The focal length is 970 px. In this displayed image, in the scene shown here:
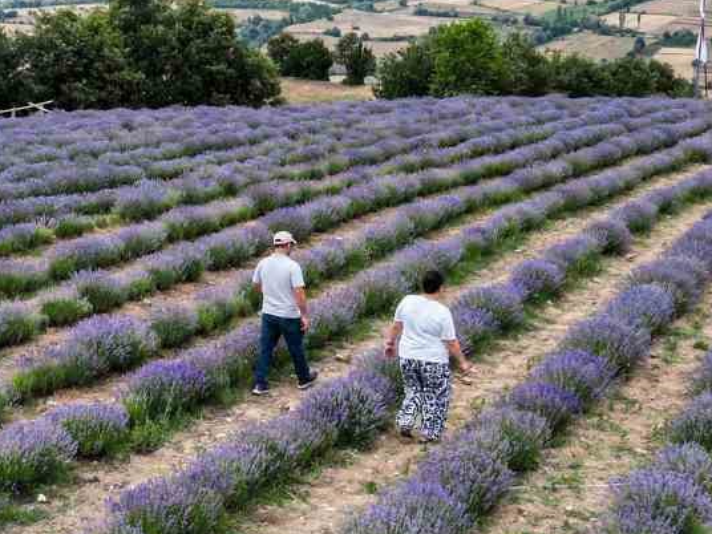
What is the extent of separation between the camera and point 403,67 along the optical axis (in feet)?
153

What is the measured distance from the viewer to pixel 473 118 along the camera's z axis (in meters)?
26.1

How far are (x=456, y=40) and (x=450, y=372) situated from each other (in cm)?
3749

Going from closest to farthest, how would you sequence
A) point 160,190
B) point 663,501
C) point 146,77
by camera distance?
1. point 663,501
2. point 160,190
3. point 146,77

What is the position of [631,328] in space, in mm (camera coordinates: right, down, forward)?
(2555, 599, 9509)

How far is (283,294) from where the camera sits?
828 cm

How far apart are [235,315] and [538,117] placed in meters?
18.2

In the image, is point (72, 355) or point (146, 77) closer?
point (72, 355)

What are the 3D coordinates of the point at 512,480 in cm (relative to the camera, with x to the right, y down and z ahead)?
(103, 145, 667)

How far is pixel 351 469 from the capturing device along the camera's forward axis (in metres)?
6.99

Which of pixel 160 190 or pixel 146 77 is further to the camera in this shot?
pixel 146 77

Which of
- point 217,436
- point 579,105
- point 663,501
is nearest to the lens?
point 663,501

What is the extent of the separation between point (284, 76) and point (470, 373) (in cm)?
5143

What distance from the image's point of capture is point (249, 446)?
6.49m

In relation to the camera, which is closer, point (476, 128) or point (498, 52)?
point (476, 128)

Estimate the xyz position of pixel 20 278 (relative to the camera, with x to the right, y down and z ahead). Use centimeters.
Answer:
(-383, 13, 1070)

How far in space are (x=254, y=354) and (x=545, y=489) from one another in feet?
9.92

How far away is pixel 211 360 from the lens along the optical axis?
8262mm

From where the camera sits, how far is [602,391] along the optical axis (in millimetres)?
8433

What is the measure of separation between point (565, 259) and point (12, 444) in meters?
8.22

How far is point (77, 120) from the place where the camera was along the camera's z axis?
25.0m

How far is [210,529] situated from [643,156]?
731 inches

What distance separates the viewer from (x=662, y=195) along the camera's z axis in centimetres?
1738
